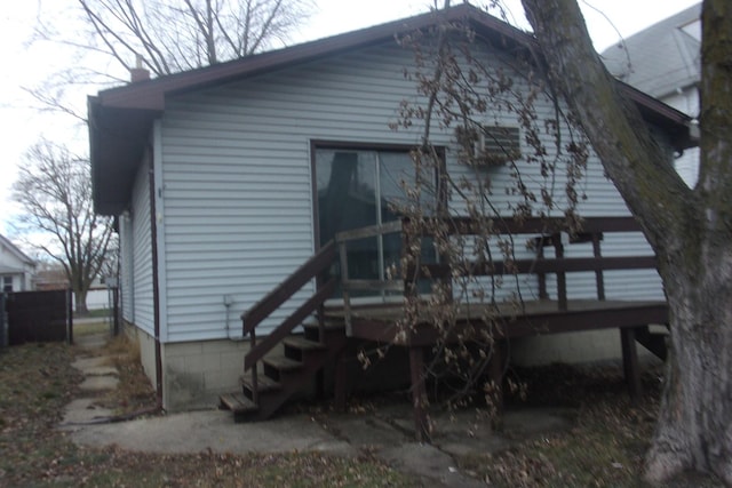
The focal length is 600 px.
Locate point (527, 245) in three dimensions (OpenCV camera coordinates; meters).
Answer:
(1.44, 0.01, 5.31)

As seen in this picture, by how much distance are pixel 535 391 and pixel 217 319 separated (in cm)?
409

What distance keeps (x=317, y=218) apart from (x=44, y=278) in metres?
72.8

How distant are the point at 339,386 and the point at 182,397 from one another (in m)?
1.88

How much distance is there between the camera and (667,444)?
13.5ft

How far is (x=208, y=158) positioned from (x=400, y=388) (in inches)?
155

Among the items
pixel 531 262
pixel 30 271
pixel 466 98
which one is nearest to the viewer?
pixel 466 98

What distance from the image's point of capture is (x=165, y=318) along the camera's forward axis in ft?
23.1

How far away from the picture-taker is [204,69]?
704 centimetres

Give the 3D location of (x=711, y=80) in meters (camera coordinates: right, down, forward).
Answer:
(2.32, -1.10, 4.00)

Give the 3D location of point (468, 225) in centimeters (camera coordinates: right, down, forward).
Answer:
(93, -17, 539)

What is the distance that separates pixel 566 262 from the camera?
6152mm

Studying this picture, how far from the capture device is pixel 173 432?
615 cm

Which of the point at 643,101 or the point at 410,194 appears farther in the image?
the point at 643,101

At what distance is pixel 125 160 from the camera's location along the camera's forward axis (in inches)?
387

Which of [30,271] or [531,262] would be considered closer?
[531,262]

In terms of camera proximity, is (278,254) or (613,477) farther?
(278,254)

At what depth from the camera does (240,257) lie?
748 centimetres

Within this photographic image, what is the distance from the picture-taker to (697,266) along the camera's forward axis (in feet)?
13.0

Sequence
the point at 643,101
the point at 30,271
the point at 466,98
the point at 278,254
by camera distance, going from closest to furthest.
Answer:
the point at 466,98
the point at 278,254
the point at 643,101
the point at 30,271

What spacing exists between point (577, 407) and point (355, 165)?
416 cm

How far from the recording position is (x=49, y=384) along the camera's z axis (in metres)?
9.30

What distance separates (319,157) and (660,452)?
542cm
